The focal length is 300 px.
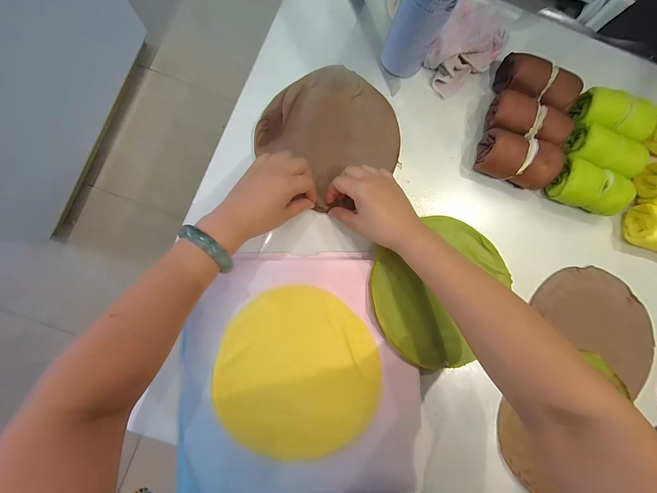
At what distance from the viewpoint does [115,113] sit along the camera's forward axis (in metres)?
1.33

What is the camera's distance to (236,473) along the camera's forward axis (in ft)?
1.19

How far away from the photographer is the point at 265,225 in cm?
35.0

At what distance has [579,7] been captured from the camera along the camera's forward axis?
1.50 meters

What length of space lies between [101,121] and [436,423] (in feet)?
5.49

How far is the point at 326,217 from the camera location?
16.87 inches

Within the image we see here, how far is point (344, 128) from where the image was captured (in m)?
0.45

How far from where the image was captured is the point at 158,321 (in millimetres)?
274

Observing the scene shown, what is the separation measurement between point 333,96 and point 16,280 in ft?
4.76

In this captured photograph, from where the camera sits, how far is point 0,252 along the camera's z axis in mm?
1081

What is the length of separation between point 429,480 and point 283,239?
383mm

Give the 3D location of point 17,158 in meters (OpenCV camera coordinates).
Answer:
(-1.125, -0.316, 1.068)

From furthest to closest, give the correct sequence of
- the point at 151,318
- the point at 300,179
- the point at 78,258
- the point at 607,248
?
the point at 78,258, the point at 607,248, the point at 300,179, the point at 151,318

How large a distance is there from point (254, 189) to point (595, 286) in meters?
0.52

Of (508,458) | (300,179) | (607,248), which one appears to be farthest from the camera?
(607,248)

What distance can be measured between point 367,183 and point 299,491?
397 millimetres

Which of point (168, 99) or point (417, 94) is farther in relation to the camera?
point (168, 99)

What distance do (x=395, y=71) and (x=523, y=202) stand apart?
11.22 inches

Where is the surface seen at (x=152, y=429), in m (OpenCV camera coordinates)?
(-0.227, 0.236, 0.382)

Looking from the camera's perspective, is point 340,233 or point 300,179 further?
point 340,233

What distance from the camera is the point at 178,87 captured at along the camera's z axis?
135.2cm

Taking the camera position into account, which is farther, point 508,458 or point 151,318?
point 508,458

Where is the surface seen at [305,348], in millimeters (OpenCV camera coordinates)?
(-29, 131, 379)
